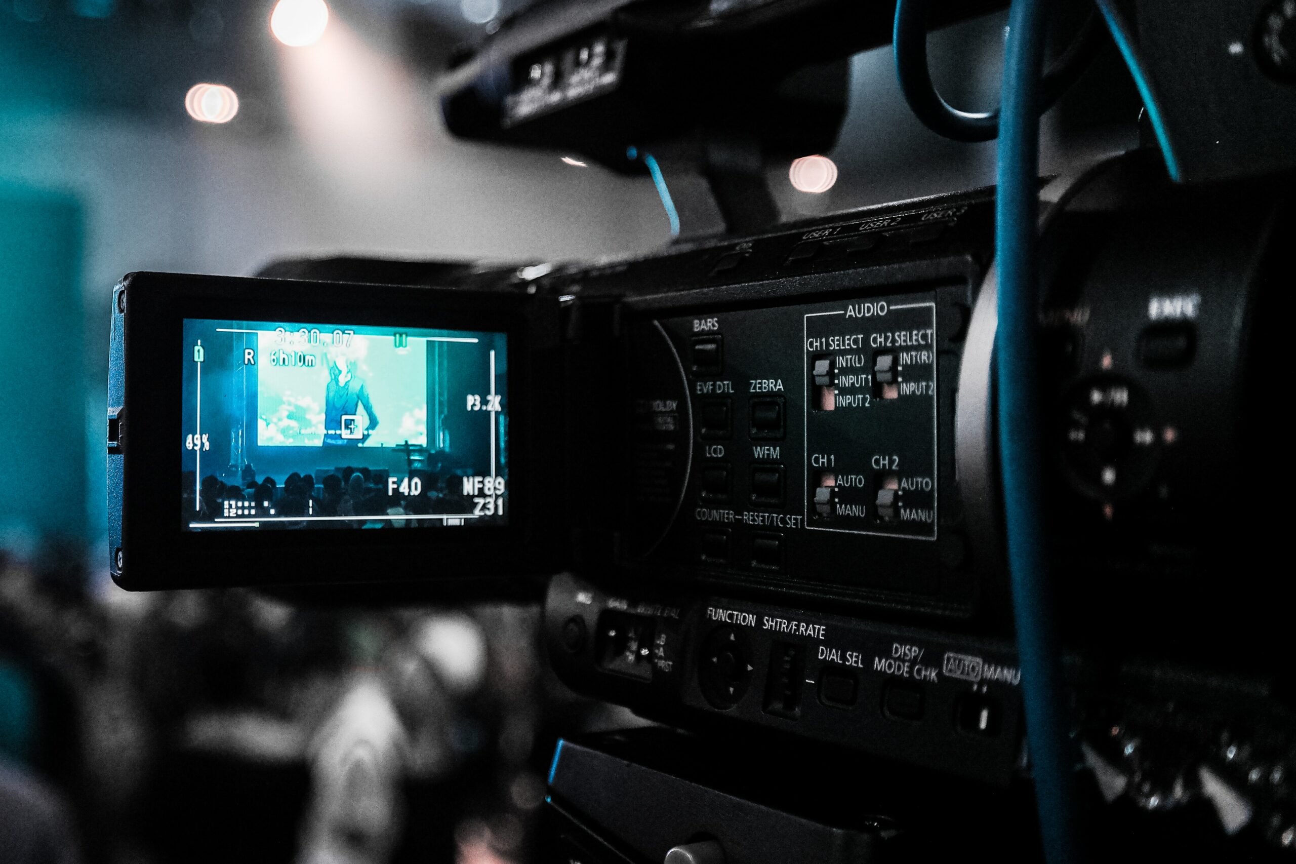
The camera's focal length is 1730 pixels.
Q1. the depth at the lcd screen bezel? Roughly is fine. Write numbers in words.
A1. forty-one centimetres

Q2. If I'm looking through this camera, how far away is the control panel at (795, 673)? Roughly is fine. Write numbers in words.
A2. thirty-eight centimetres

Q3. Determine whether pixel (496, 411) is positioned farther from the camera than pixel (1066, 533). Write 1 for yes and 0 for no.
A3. 1

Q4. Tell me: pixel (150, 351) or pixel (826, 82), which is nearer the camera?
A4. pixel (150, 351)

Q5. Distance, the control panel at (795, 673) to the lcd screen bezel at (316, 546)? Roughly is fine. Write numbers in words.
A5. twelve centimetres

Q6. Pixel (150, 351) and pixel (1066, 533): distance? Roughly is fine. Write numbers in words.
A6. twenty centimetres

